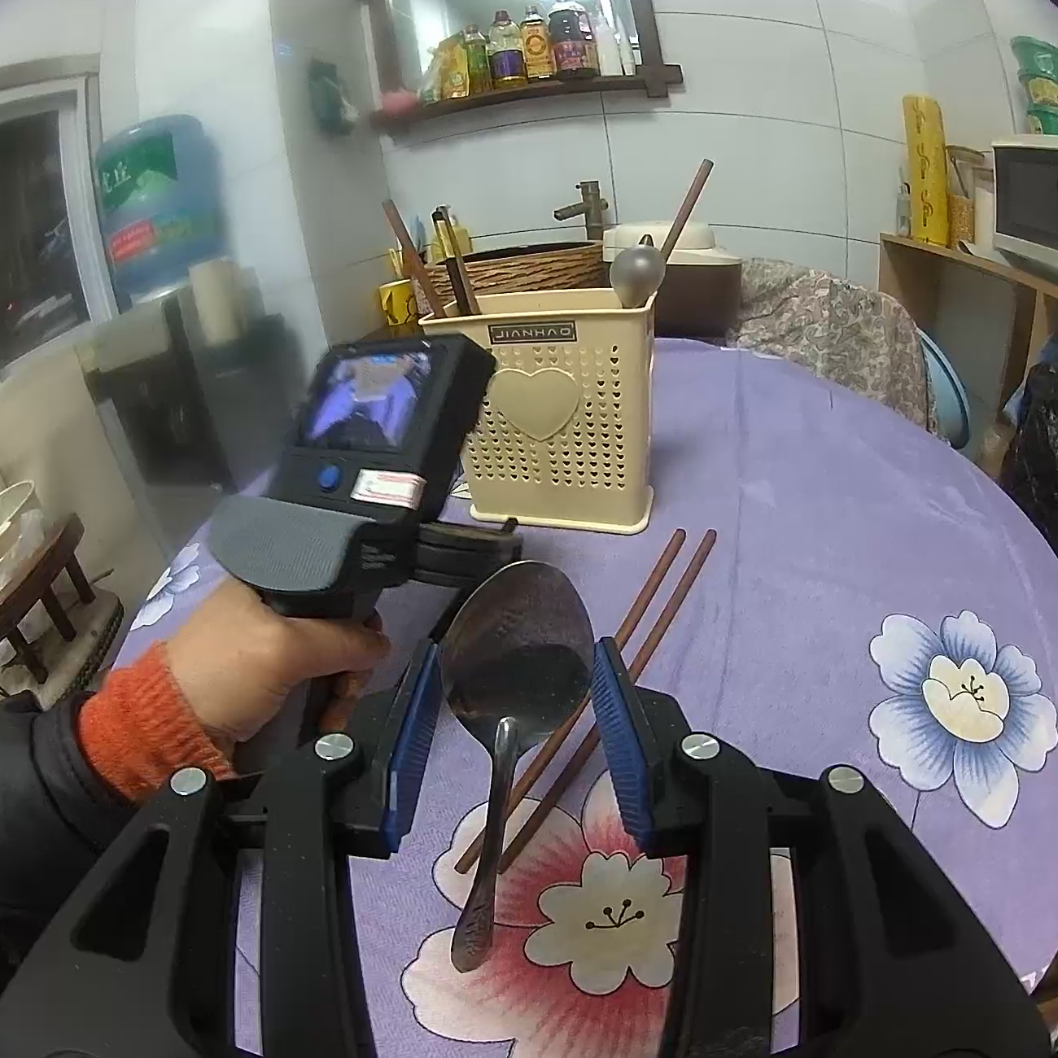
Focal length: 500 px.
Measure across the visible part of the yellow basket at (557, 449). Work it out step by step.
True size ≈ 16.6 cm
Edge pixels: (535, 524), (537, 292)
Size in pixels = √((537 - 535)² + (524 - 292)²) = 232 px
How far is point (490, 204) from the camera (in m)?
1.088
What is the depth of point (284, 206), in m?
0.808
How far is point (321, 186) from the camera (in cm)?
85.9
